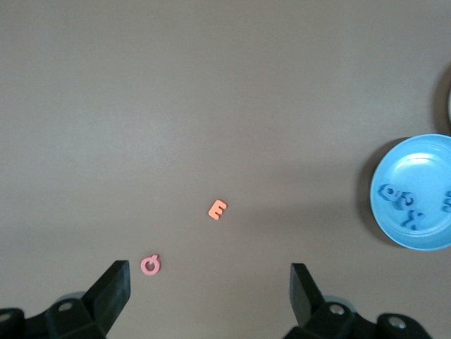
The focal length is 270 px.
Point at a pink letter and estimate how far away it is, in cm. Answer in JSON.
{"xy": [150, 265], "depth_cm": 48.6}
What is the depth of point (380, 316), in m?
0.101
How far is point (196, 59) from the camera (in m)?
0.463
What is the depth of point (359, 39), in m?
0.463
